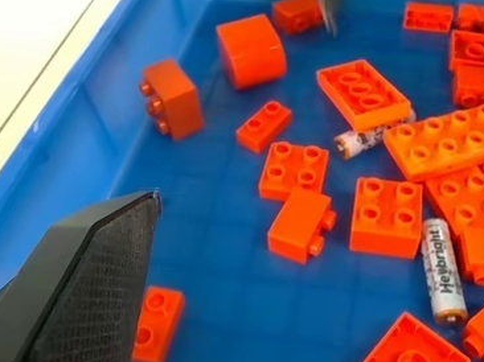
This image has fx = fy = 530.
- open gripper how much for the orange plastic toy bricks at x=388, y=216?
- About 2.9 cm
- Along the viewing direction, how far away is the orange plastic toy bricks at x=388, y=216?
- About 22.7 cm
